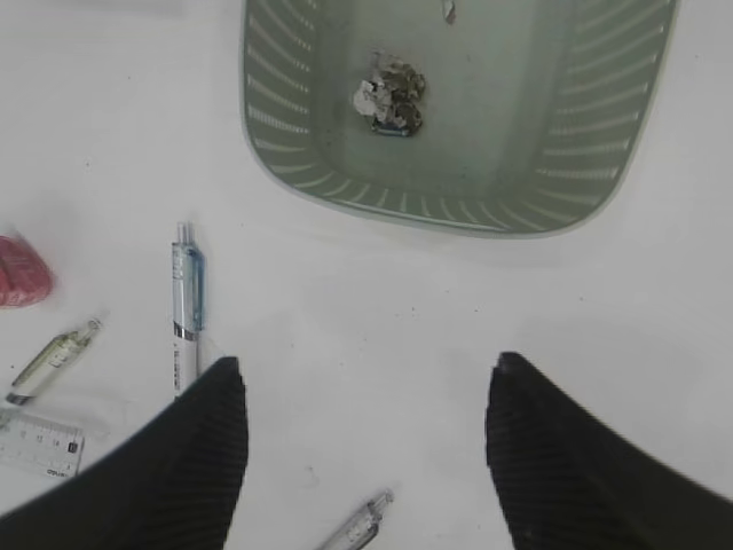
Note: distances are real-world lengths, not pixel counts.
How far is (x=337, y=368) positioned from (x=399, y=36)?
0.597ft

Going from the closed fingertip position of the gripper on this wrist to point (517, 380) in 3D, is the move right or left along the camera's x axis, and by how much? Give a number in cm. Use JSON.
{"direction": "right", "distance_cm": 2.8}

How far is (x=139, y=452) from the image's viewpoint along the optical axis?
3.14 inches

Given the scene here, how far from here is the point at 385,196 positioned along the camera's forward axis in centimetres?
26.5

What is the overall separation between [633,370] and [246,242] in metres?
0.221

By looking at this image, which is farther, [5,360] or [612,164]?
[5,360]

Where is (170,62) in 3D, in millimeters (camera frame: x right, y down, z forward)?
(-108, -103, 306)

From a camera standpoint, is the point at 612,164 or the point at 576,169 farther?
the point at 576,169

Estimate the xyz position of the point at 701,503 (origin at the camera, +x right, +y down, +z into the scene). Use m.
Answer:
(0.040, 0.030, 0.067)

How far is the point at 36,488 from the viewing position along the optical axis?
324 mm

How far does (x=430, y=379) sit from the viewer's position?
31.0 cm

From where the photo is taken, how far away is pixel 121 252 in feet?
1.029

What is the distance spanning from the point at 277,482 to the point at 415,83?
0.231 meters

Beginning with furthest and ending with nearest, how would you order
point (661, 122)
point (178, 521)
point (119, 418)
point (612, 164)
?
point (119, 418), point (661, 122), point (612, 164), point (178, 521)

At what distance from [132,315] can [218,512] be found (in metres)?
0.243

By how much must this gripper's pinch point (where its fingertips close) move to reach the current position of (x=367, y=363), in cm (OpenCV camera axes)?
(0.0, 3.6, 19.0)

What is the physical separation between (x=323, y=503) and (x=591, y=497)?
27.6 centimetres

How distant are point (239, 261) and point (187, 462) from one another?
235mm

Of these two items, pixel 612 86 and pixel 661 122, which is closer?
pixel 612 86

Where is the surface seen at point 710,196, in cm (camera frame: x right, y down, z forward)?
(17.9, -2.9, 29.6)

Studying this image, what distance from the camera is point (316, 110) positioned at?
0.297 metres

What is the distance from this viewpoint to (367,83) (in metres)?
0.297

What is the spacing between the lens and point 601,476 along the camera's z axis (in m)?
0.074

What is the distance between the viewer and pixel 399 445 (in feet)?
1.026

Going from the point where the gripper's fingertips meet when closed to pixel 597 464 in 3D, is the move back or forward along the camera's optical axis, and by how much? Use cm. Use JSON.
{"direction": "back", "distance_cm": 4.5}

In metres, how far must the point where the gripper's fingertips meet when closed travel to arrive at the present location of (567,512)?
0.053

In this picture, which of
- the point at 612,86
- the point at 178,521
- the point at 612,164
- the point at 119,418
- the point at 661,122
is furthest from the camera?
the point at 119,418
